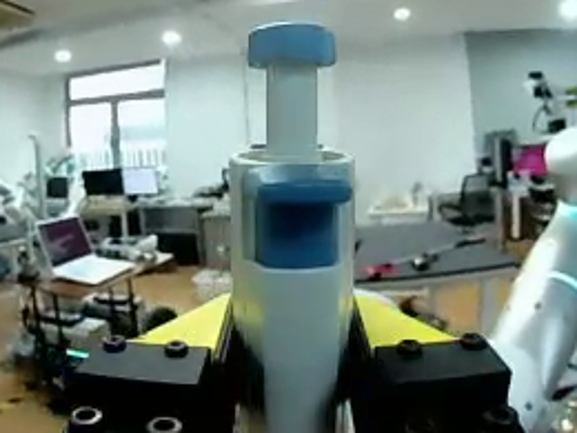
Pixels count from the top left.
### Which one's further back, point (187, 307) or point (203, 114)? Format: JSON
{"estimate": "point (203, 114)"}

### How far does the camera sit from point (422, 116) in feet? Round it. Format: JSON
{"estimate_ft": 17}

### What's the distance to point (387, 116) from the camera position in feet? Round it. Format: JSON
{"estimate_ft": 17}

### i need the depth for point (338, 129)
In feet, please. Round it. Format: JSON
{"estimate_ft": 17}

